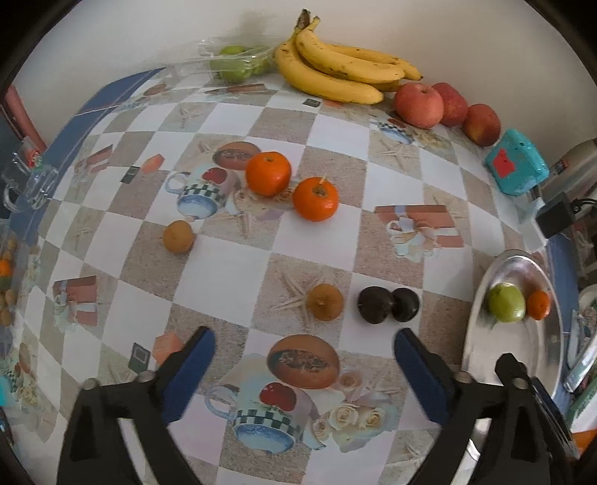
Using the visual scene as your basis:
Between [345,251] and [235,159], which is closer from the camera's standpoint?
[345,251]

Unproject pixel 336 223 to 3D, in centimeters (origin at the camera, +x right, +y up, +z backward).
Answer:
(3.0, 3.4, -19.3)

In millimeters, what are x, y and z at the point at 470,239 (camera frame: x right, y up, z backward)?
(185, 26, -202)

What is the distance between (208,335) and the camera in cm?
8.9

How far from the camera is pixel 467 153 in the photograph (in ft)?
0.840

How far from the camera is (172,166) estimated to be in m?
0.204

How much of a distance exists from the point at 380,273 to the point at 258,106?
9.65 inches

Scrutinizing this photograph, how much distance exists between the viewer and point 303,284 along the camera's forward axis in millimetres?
175

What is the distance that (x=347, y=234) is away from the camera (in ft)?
0.627

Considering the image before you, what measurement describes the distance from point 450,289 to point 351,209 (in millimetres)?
120

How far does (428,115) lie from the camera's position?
0.223 metres

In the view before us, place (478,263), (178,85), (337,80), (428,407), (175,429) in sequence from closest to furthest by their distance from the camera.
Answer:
(428,407) → (175,429) → (478,263) → (337,80) → (178,85)

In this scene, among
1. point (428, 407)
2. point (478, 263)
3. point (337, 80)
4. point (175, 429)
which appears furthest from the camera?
point (337, 80)

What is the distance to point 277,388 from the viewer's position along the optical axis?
0.147m

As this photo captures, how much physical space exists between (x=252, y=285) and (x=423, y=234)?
162 mm

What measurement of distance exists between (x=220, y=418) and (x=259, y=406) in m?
0.033

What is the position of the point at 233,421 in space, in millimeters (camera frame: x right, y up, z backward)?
(-51, -117, -134)

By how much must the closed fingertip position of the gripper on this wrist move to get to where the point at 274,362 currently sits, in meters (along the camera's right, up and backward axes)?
(-0.020, -0.037, -0.023)

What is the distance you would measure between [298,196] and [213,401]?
0.169 meters

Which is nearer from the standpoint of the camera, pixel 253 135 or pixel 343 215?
pixel 343 215

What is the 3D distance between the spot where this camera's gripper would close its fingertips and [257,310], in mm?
48

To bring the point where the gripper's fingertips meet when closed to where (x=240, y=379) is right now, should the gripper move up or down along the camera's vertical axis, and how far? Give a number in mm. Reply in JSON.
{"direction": "down", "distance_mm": 49}

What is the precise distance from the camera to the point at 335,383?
15.2 cm

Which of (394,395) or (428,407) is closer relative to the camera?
(428,407)

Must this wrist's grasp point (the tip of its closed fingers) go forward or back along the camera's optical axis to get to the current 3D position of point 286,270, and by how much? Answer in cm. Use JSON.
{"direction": "forward", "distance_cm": 4.7}

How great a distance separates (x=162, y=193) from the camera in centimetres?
19.3

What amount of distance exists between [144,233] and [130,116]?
24.0 cm
